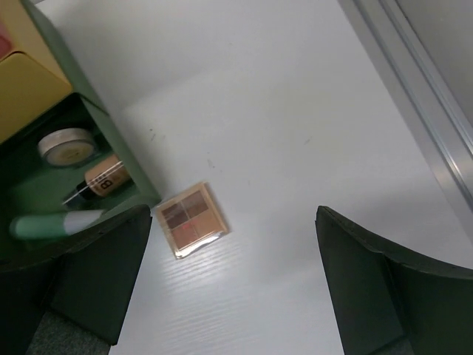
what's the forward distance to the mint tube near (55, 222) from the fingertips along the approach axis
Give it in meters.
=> 0.093
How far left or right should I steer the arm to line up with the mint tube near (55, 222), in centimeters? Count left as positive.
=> 21.5
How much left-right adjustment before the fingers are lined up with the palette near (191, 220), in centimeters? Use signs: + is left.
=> 5.6
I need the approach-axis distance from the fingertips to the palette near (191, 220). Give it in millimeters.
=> 97
